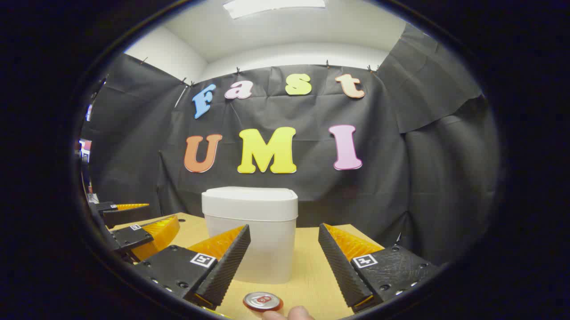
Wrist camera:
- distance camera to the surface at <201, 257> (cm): 5.9
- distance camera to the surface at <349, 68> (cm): 83.1
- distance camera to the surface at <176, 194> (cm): 81.6
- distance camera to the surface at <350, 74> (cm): 81.2
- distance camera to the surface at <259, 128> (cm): 85.0
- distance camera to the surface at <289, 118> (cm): 85.4
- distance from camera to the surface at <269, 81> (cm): 91.5
